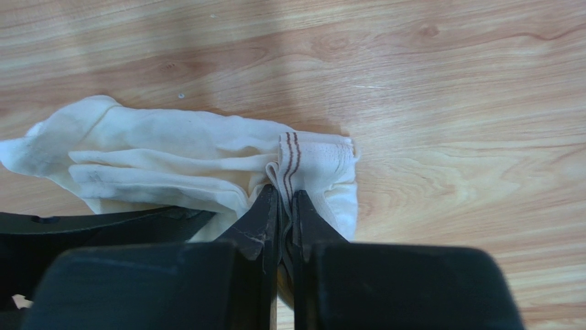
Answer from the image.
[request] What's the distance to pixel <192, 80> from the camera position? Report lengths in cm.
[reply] It's about 16 cm away.
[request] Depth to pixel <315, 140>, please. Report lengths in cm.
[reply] The camera is 15 cm from pixel <315, 140>.
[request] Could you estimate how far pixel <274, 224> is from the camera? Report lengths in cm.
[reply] Maybe 10 cm.
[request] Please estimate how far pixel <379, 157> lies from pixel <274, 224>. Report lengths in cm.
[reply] Roughly 9 cm in a straight line.
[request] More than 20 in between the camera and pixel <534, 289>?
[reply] Nope.
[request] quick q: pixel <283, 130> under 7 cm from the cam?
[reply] Nope.
